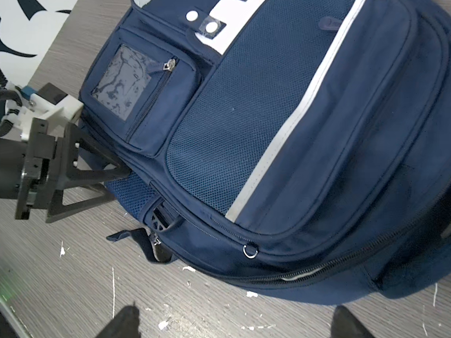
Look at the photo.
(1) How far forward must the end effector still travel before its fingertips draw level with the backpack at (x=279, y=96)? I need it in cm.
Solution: approximately 14.9 centimeters
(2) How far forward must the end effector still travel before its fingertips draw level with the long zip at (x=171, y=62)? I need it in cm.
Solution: approximately 23.2 centimeters
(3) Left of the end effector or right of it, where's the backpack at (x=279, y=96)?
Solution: right
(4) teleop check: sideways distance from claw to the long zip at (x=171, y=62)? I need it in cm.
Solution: 6.4 centimeters left
